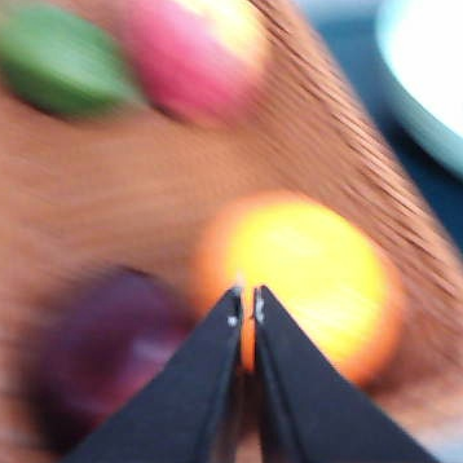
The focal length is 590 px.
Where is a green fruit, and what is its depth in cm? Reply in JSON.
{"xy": [60, 61], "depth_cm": 31.1}
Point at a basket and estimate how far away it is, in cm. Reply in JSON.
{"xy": [39, 199], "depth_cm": 29.3}
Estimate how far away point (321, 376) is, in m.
0.088
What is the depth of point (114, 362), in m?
0.200
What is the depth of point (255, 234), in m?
0.245
